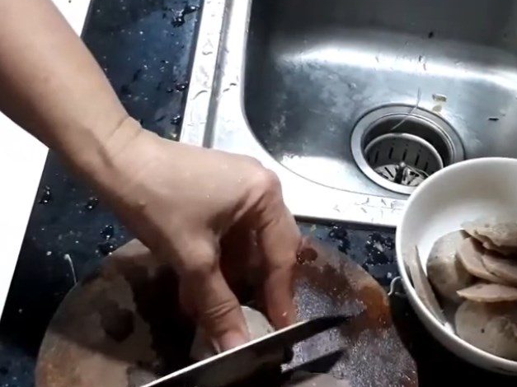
the drain strainer depth = 118.1cm
sensor-to-kitchen knife distance = 75.5cm
camera-to-spot at pixel [471, 258] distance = 81.5cm
the spot at pixel [359, 208] depth value = 88.2cm
measured distance the drain strainer near [403, 146] to the spot at pixel [115, 364] = 48.1cm
camera range to the spot at pixel [115, 364] = 78.4cm
